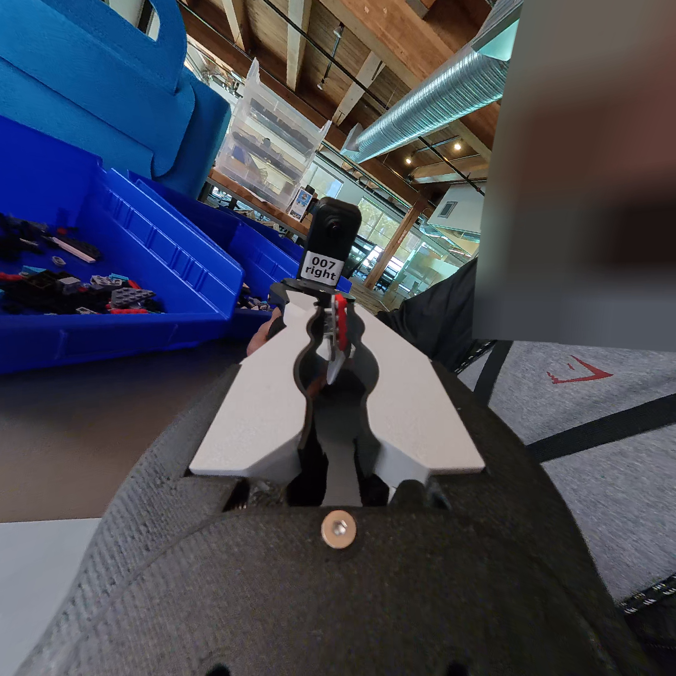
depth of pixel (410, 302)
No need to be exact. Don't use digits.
fifty centimetres
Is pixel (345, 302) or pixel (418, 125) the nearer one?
pixel (345, 302)
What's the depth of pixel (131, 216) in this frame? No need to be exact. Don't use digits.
thirty-five centimetres
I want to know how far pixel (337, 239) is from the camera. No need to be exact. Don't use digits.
twenty-eight centimetres
